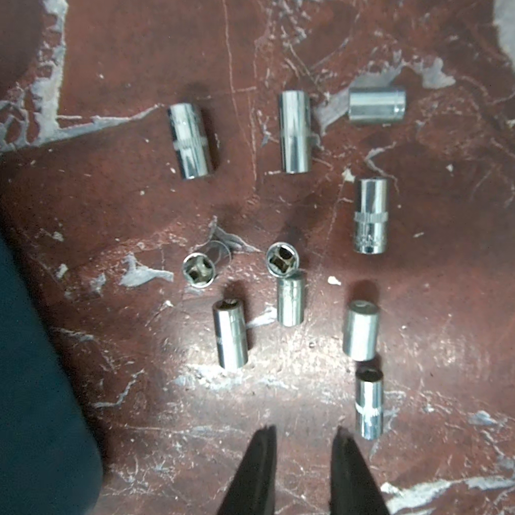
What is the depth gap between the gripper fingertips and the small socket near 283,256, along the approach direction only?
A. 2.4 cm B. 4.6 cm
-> B.
